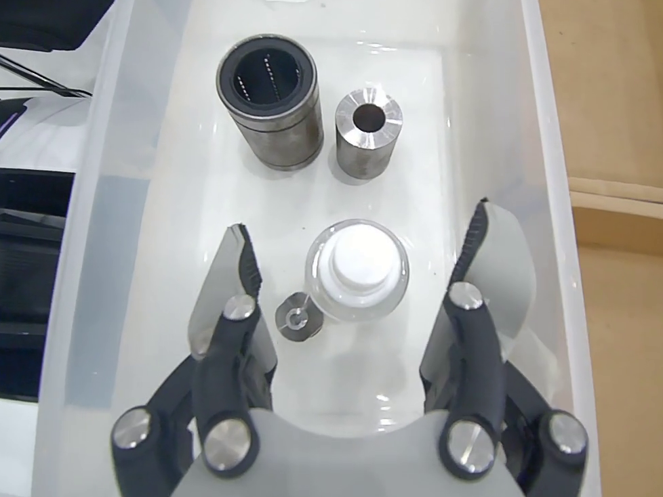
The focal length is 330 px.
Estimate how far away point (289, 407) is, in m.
0.201
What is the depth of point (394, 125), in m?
0.183
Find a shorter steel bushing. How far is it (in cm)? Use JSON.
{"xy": [369, 143], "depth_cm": 18.2}
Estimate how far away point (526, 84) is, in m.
0.148
